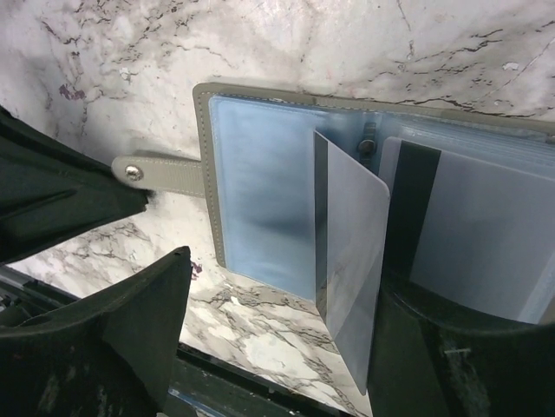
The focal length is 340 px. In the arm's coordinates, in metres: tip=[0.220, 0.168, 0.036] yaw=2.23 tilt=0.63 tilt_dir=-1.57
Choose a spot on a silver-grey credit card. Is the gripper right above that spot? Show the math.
Silver-grey credit card: at (355, 261)
Going straight down, the gripper lands at: (280, 242)
Gap right in the picture ≈ 0.044 m
Gap up in the picture ≈ 0.023 m (as if seen from straight overhead; perspective puts the point's pixel below the landing spot)
Picture right, in the arm's axes = (cos(yaw), sin(yaw)) = (cos(2.23), sin(2.23)) = (-0.612, 0.790)
Picture up, in the arm's axes = (-sin(yaw), cos(yaw)) = (-0.790, -0.612)
Move = gap right × picture right + gap up × picture up = 0.044 × (-0.612, 0.790) + 0.023 × (-0.790, -0.612) = (-0.045, 0.021) m
Goal = tip + move = (0.220, 0.168) + (-0.045, 0.021) = (0.175, 0.189) m
Distance to move = √((-0.045)² + 0.021²) = 0.050 m
Lined up (within 0.02 m)? 0.050 ≥ 0.02, so no
